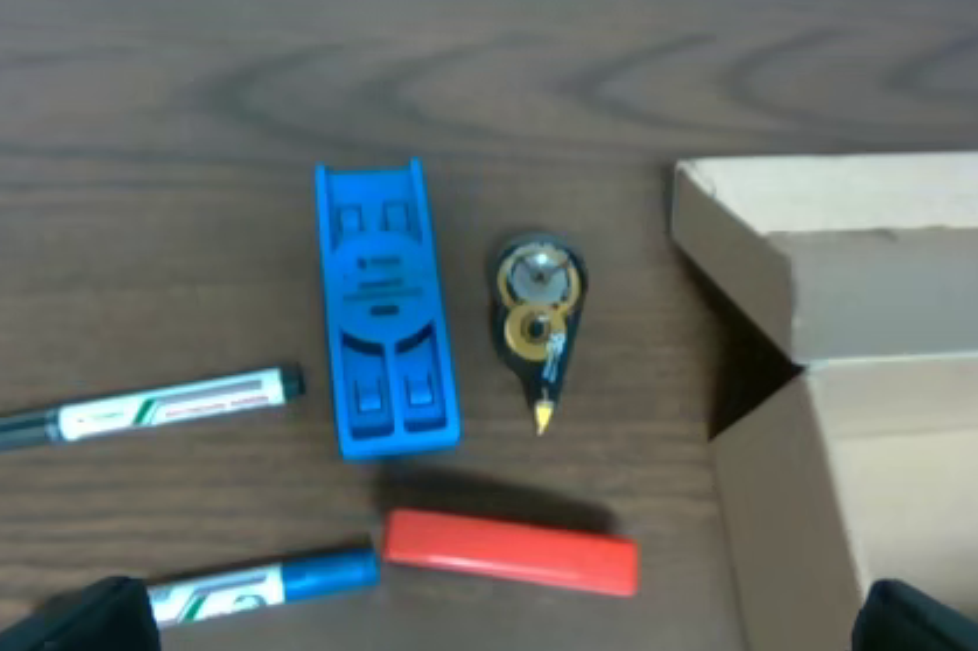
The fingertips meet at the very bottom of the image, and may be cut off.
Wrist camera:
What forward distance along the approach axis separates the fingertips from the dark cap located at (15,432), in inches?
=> around 8in
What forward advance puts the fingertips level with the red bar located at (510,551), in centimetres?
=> around 16cm
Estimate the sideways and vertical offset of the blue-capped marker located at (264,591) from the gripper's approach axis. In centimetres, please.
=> left by 9cm, down by 15cm
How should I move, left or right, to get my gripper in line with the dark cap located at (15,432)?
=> left
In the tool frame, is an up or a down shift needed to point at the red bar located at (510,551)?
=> down
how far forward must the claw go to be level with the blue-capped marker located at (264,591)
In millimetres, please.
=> around 159mm
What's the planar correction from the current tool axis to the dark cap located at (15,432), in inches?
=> left by 8in, down by 4in
